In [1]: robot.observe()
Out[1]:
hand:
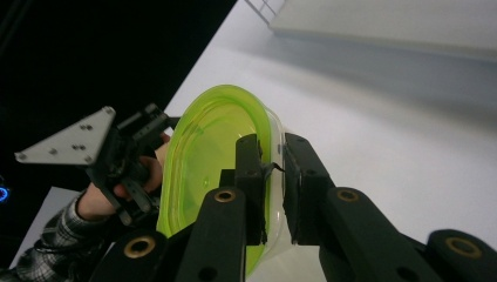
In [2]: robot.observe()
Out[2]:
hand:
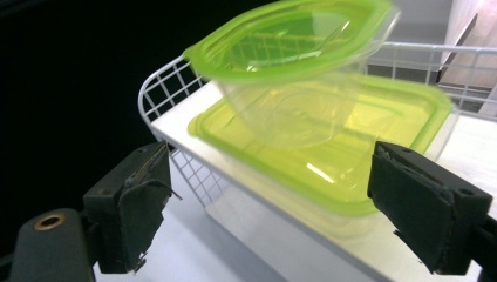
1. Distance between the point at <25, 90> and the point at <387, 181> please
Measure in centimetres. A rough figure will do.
115 centimeters.
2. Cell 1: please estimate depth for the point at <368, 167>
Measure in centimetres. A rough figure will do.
19 centimeters.
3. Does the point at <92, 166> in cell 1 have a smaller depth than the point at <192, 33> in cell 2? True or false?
True.
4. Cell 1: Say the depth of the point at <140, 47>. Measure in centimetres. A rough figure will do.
107 centimeters.
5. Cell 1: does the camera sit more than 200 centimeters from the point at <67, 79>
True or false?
False.
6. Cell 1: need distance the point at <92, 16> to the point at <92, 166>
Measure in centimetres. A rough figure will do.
94 centimeters.
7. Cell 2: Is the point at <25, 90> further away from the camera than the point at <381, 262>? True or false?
True.
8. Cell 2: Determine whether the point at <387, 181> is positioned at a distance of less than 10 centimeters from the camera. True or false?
True.
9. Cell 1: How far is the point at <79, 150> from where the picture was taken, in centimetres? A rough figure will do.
25 centimeters.
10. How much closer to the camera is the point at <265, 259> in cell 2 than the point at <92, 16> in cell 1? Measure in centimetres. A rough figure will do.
60 centimeters.
